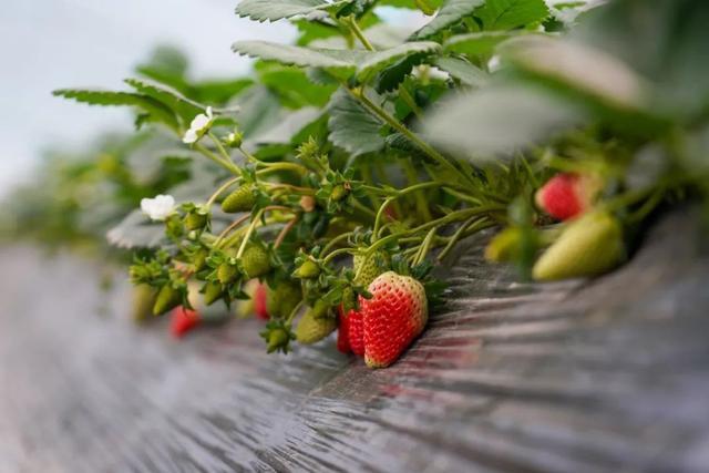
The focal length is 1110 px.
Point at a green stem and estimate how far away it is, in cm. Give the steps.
Pixel: (435, 224)
Edge pixels: (367, 249), (503, 206)
Size in the image = √((503 − 367)² + (249 − 206)²) = 143 px
True size ≈ 6.5 cm
Distance = focal length × true size / size in the image = 1110 × 6.5 / 143 = 50.5 cm
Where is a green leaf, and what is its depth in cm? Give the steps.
Pixel: (335, 57)
Edge pixels: (233, 48), (439, 50)
Size in the image = √((439 − 233)² + (50 − 48)²) = 206 px
True size ≈ 8.4 cm
Distance = focal length × true size / size in the image = 1110 × 8.4 / 206 = 45.3 cm
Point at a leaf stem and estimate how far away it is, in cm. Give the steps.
Pixel: (403, 131)
Edge pixels: (348, 88), (466, 178)
Size in the image = √((466 − 348)² + (178 − 88)²) = 148 px
True size ≈ 6.6 cm
Distance = focal length × true size / size in the image = 1110 × 6.6 / 148 = 49.5 cm
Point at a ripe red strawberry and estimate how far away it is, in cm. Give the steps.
Pixel: (391, 317)
Edge pixels: (376, 367), (404, 276)
Size in the image = √((404 − 376)² + (367 − 276)²) = 95 px
True size ≈ 4.1 cm
Distance = focal length × true size / size in the image = 1110 × 4.1 / 95 = 47.9 cm
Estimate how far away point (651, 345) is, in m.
0.345
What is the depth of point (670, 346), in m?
0.341
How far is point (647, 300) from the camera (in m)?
0.355
